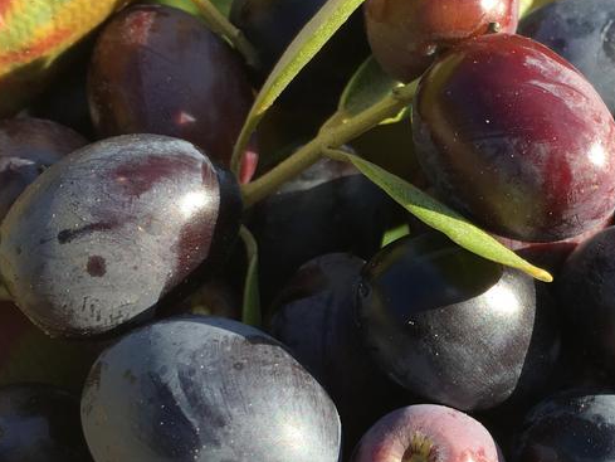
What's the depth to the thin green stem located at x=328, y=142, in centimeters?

18

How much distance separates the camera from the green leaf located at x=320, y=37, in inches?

7

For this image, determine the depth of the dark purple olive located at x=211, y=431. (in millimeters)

162

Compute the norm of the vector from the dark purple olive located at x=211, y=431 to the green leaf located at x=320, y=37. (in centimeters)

4

